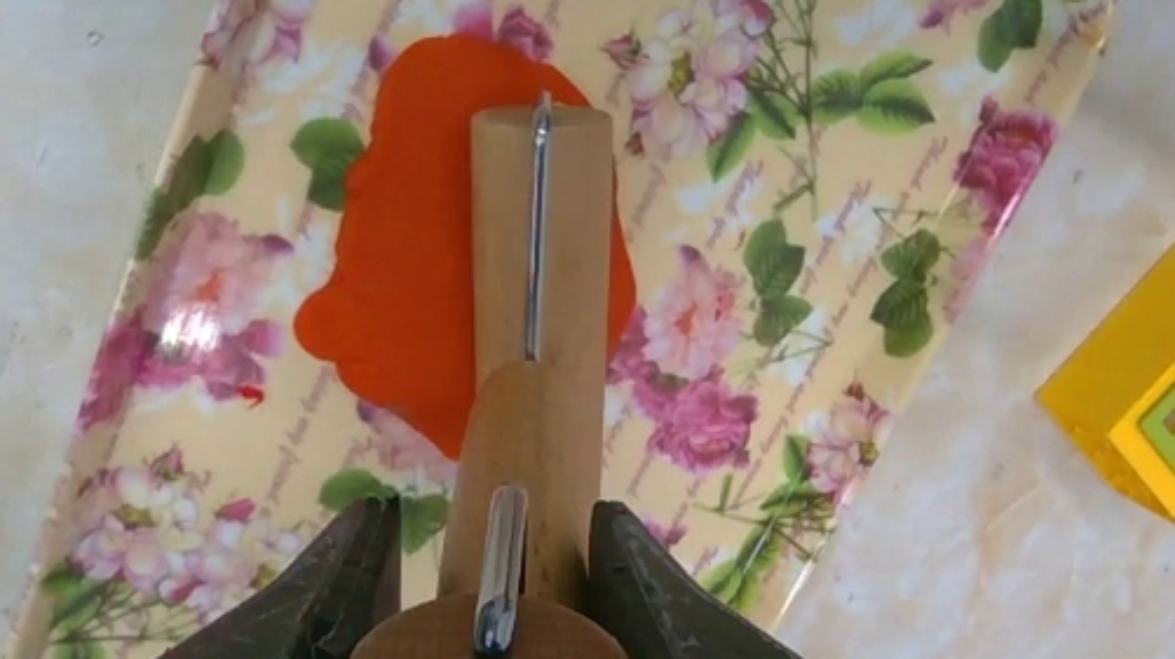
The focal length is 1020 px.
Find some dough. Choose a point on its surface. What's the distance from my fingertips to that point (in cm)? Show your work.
Where the fingertips would meet: pixel (491, 532), depth: about 14.9 cm
Dough: pixel (428, 245), depth: about 24.4 cm
Forward = object depth - fingertip depth = 24.4 - 14.9 = 9.5 cm
Right of the fingertips: about -1.8 cm
Down from the fingertips: about -5.6 cm
Straight-line distance = sqrt(forward^2 + right^2 + down^2) = sqrt(9.5^2 + (-1.8)^2 + (-5.6)^2) = 11.2 cm
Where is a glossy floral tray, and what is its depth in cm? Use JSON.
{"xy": [932, 34], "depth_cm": 26.4}
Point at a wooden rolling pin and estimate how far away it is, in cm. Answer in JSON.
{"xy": [542, 221], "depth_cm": 21.2}
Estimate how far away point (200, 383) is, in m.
0.245
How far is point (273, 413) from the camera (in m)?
0.253
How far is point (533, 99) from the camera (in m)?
0.238
